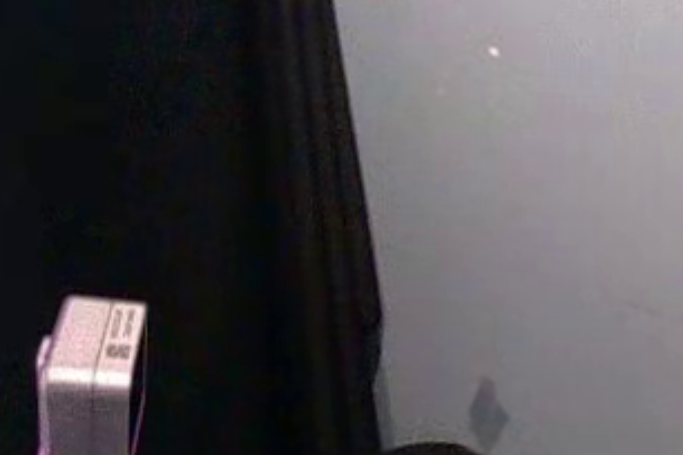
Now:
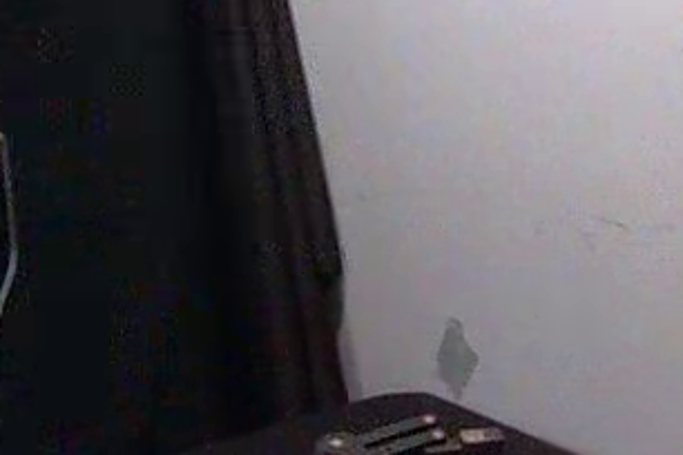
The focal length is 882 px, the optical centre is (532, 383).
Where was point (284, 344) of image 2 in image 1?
[323, 388]
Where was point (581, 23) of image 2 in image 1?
[622, 125]
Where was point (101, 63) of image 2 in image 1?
[167, 122]
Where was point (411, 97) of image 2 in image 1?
[457, 170]
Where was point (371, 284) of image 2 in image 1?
[409, 336]
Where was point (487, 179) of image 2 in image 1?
[526, 254]
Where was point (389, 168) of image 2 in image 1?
[432, 232]
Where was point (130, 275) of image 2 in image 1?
[183, 319]
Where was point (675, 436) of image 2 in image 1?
out of view
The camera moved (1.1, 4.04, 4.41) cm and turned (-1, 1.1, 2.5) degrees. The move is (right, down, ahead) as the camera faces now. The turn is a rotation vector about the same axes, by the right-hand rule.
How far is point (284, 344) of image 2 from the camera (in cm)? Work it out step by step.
In image 1: (323, 388)
Lens distortion: small
Corrected for the turn = (323, 388) rotated by (1, -1.1, -2.5) degrees = (305, 382)
Parallax in y = 382 − 344 = 38 px
Pixels from centre = 382 − 383 = -1 px
Depth = (focal length × move down − pixels from centre × move ahead) / parallax = (882 × 4.04 − (-1) × 4.41) / 38 = (3563.28 − (-4.41)) / 38 = 3567.69 / 38 = 93.9 cm
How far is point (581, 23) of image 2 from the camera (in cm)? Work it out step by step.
In image 1: (622, 125)
Lens distortion: small
Corrected for the turn = (622, 125) rotated by (1, -1.1, -2.5) degrees = (594, 105)
Parallax in y = 105 − 23 = 82 px
Pixels from centre = 105 − 383 = -278 px
Depth = (focal length × move down − pixels from centre × move ahead) / parallax = (882 × 4.04 − (-278) × 4.41) / 82 = (3563.28 − (-1225.98)) / 82 = 4789.26 / 82 = 58.4 cm
